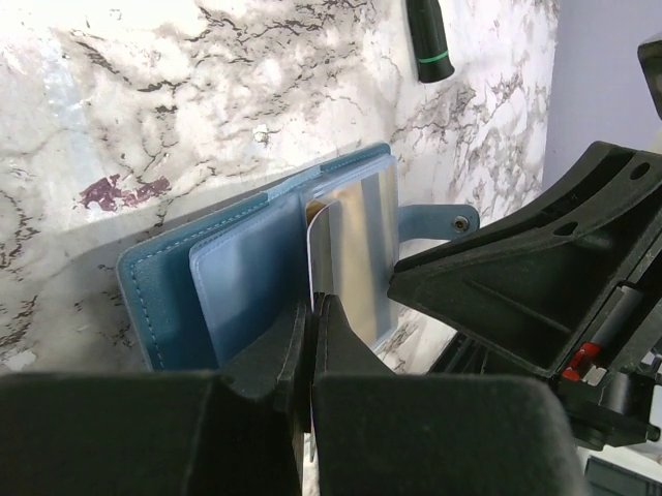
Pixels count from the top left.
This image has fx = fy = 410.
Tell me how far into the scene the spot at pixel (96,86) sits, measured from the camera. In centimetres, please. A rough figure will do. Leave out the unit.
10
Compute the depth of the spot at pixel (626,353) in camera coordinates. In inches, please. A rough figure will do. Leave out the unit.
7
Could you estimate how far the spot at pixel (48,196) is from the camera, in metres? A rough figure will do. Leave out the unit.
0.10
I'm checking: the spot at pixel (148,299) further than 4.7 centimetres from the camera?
yes
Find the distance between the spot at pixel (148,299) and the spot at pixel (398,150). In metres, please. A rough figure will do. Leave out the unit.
0.17
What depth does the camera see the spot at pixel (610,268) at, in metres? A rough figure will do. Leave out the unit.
0.16
